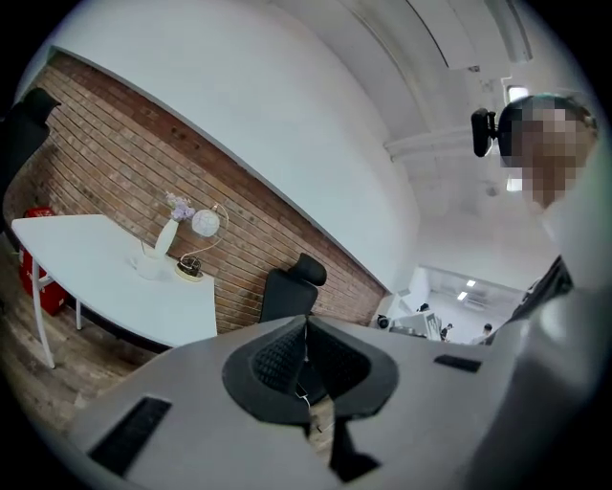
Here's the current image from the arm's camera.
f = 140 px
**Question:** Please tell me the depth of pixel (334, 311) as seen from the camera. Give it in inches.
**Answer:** 61.7 inches

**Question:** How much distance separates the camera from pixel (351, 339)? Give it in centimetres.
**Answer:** 6.7 centimetres

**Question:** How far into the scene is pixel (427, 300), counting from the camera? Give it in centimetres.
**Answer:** 505.3 centimetres

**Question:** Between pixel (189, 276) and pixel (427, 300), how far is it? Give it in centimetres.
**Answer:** 777.8 centimetres

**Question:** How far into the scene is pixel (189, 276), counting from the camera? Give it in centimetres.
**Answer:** 59.1 centimetres

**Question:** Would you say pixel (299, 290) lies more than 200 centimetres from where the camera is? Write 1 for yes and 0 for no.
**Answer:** 0

